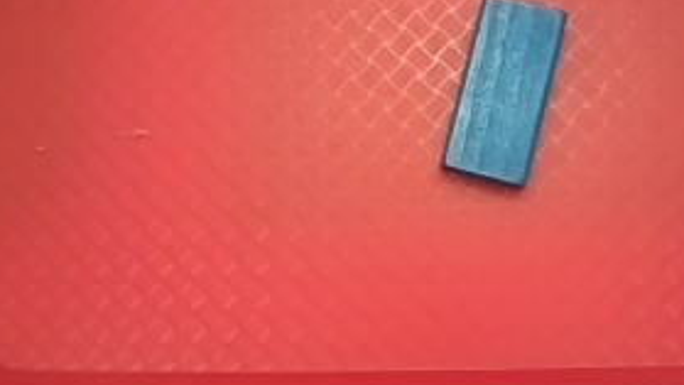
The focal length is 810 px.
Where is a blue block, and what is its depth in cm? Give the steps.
Pixel: (503, 87)
Endpoints: (483, 177), (527, 4)
Size in the image = √((527 - 483)² + (177 - 4)²) = 179 px
Actual size ≈ 6.2 cm
Distance = focal length · actual size / size in the image = 810 · 6.2 / 179 = 28.1 cm
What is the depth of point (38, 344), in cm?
29.6
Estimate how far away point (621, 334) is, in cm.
28.1
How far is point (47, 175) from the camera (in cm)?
30.0
